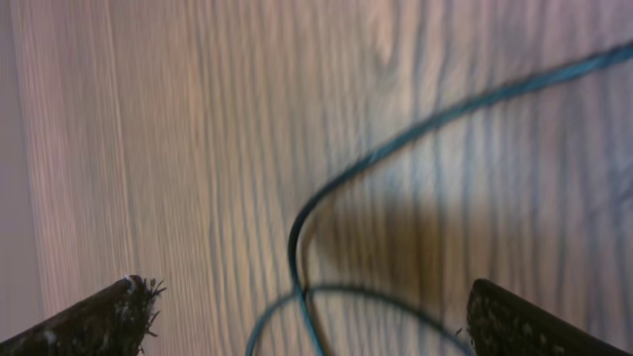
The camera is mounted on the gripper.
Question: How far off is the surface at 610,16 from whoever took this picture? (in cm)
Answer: The estimated depth of the surface at 610,16 from the camera is 11.2cm.

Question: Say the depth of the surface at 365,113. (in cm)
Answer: The camera sees the surface at 365,113 at a depth of 15.5cm.

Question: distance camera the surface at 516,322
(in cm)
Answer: The surface at 516,322 has a depth from the camera of 7.4cm.

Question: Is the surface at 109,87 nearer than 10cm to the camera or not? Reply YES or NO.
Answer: NO

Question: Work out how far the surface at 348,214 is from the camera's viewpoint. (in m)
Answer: From the viewpoint of this photo, the surface at 348,214 is 0.162m away.

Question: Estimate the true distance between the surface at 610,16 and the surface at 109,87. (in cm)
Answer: Straight-line distance, the surface at 610,16 to the surface at 109,87: 30.0cm.

